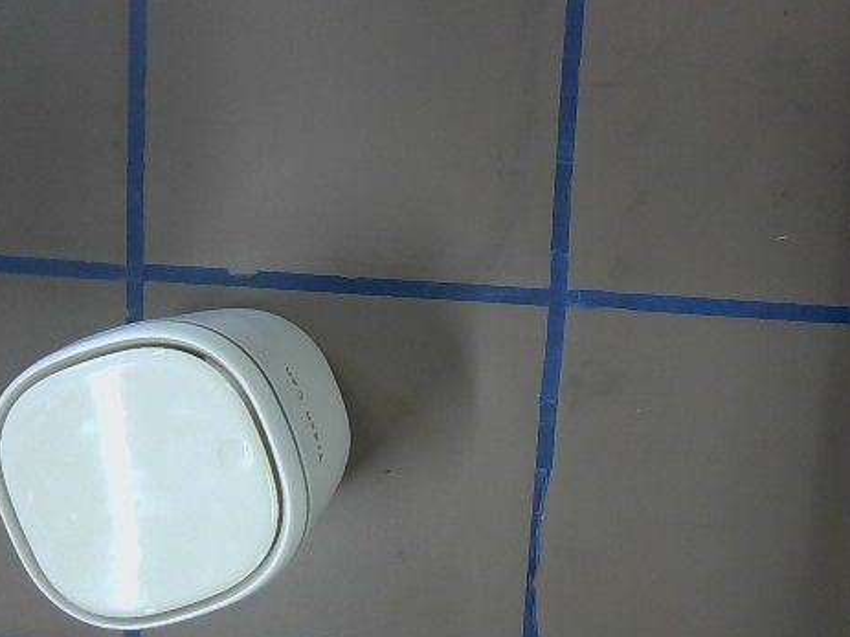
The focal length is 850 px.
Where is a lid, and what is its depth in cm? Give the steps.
Pixel: (134, 459)
Edge pixels: (11, 524), (263, 440)
Size in pixels = sqrt((263 - 11)^2 + (524 - 440)^2) = 266 px
Actual size ≈ 12.1 cm
Depth = focal length * actual size / size in pixels = 850 * 12.1 / 266 = 38.7 cm
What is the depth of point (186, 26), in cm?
46.5
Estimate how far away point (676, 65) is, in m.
0.464
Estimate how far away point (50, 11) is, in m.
0.464
